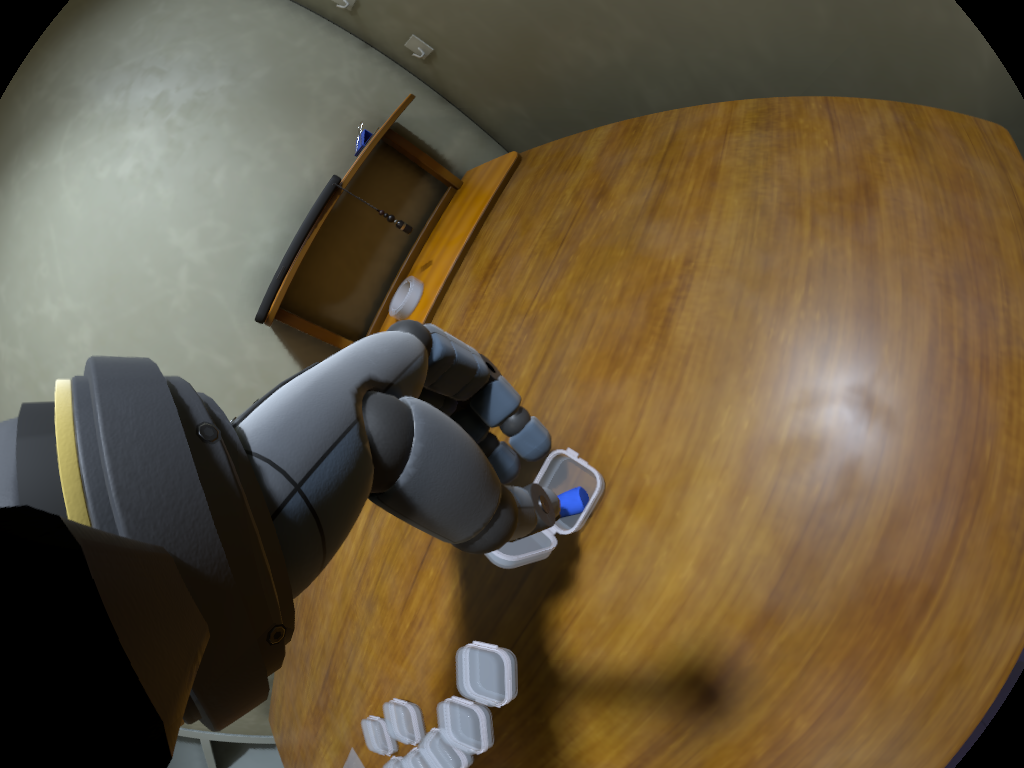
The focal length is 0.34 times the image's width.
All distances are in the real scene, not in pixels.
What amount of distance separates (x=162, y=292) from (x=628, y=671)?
52.5cm

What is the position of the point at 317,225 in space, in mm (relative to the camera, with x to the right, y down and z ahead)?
(-189, -154, 284)

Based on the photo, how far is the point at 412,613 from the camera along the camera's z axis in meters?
0.214

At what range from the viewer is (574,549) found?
0.508ft

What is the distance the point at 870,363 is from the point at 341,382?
0.176 m

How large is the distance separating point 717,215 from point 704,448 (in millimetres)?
129

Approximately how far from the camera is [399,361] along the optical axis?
0.089 m

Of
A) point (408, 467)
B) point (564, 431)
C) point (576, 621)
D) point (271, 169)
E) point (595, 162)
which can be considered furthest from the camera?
point (271, 169)

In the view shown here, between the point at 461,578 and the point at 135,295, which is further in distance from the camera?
the point at 135,295

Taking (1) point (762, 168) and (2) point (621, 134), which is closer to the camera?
(1) point (762, 168)

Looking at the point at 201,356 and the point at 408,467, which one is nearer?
the point at 408,467

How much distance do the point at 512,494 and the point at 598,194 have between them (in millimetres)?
230

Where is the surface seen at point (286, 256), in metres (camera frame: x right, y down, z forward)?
(-0.213, -0.121, 0.272)

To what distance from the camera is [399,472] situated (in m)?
0.070

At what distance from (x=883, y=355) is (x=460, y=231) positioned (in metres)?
0.377

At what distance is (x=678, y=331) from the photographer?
0.157 m

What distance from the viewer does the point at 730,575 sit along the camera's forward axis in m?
0.103

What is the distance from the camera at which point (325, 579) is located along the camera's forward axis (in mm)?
335

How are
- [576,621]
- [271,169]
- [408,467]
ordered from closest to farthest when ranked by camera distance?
[408,467]
[576,621]
[271,169]

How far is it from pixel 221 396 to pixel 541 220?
0.413 metres

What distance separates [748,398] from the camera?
0.123m

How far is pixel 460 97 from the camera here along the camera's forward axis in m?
0.381

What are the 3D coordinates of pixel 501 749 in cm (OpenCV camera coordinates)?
(-0.6, 20.9, 12.4)
